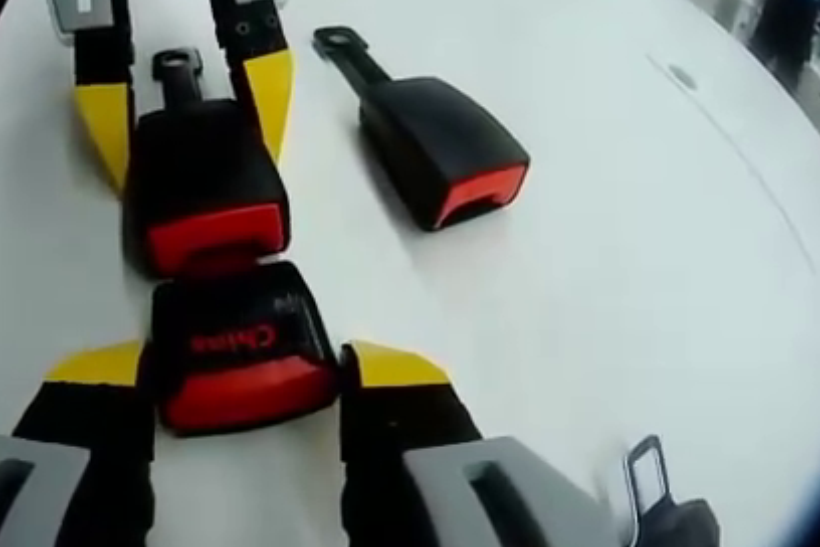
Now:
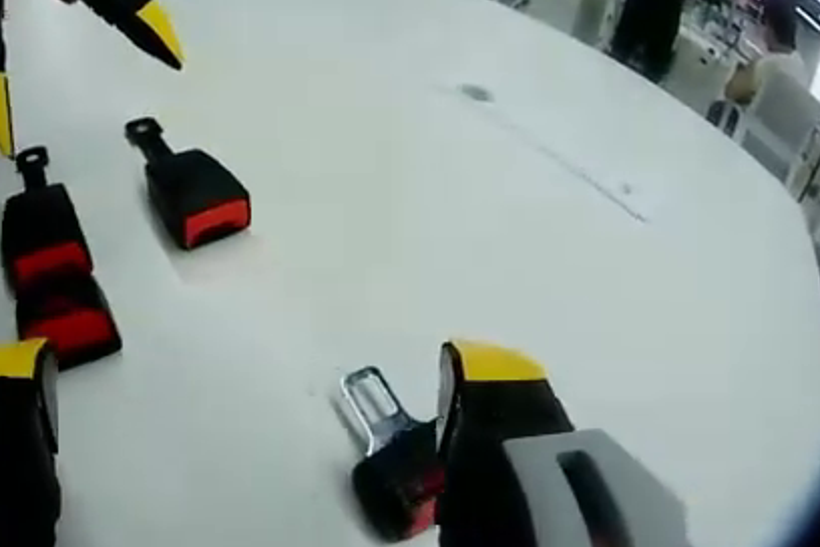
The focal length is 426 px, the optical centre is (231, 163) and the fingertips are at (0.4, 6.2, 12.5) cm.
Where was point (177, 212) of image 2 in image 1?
[440, 171]
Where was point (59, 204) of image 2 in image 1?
[235, 133]
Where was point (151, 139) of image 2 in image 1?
[353, 55]
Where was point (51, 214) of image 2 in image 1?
[219, 151]
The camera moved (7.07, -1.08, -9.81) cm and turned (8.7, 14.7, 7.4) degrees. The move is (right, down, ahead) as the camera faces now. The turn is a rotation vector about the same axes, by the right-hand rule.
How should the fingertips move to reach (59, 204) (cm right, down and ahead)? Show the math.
Match in image 1: (235, 133)
Lens distortion: too large to triangulate
Depth by eye ≈ 25.4 cm
Right of the camera ≈ -11.0 cm
Down from the camera ≈ 2.6 cm
From the fingertips = (right, down, depth) - fingertips = (-11.0, 2.6, 25.4) - (0.4, 6.2, 12.5) = (-11.4, -3.6, 12.9) cm
Between the fingers? no
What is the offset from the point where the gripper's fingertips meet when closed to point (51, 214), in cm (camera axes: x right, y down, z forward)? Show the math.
Match in image 1: (219, 151)
Lens distortion: too large to triangulate
Depth by eye ≈ 24.6 cm
Right of the camera ≈ -11.2 cm
Down from the camera ≈ 3.2 cm
From the fingertips = (right, down, depth) - fingertips = (-11.2, 3.2, 24.6) - (0.4, 6.2, 12.5) = (-11.6, -3.0, 12.1) cm
Between the fingers? no
